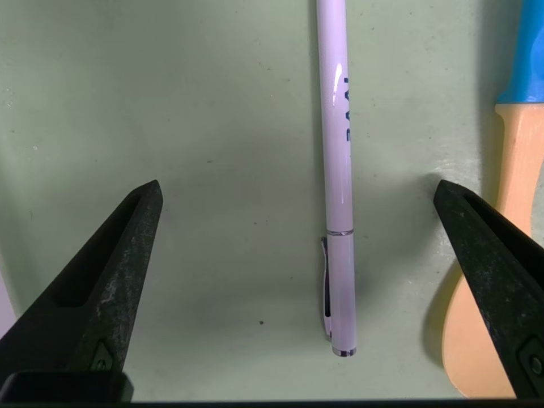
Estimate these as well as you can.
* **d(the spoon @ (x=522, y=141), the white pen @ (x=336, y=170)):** 57 mm
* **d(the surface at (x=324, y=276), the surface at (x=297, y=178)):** 38 mm
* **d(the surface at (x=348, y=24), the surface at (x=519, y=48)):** 50 mm
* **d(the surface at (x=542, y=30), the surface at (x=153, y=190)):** 120 mm
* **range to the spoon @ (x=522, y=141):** 112 mm
